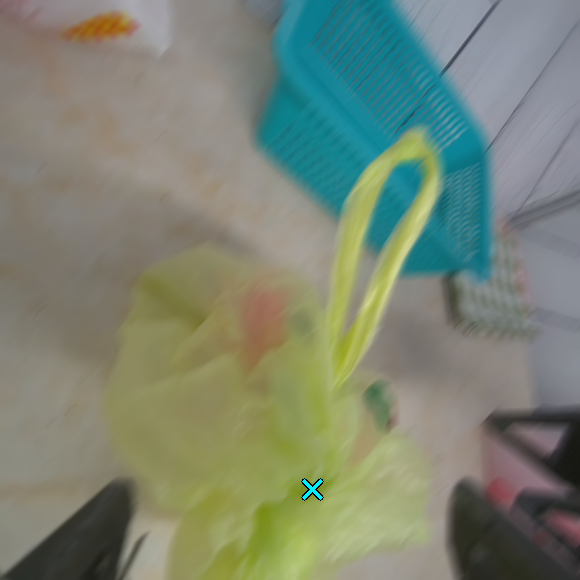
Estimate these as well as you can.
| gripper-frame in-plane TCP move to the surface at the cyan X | 1.4 cm right and 3.9 cm down |
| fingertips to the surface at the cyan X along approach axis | 2.7 cm |
